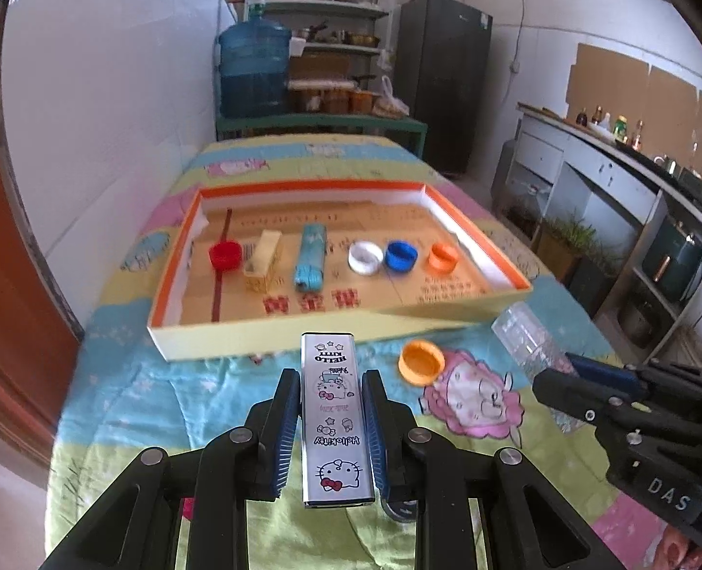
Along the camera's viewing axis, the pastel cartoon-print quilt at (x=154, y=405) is 14.7 cm out.
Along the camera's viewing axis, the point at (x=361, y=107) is 105.3 cm out.
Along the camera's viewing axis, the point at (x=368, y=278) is 26.2 cm out.
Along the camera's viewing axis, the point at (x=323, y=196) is 36.8 cm out.
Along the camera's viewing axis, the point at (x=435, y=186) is 49.0 cm out.
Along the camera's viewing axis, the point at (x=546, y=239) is 120.5 cm out.
